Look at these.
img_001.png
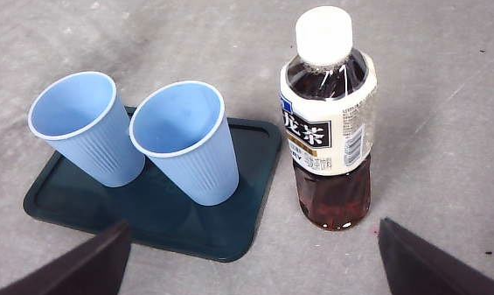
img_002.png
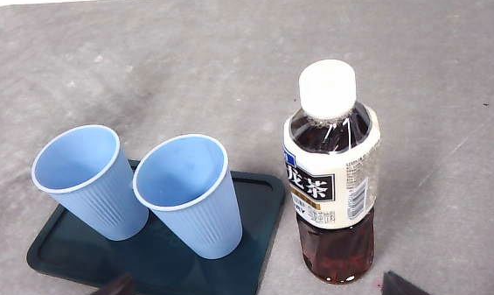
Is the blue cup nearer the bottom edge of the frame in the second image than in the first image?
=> Yes.
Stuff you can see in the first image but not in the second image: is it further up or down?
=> Down.
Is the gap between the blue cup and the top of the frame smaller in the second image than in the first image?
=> No.
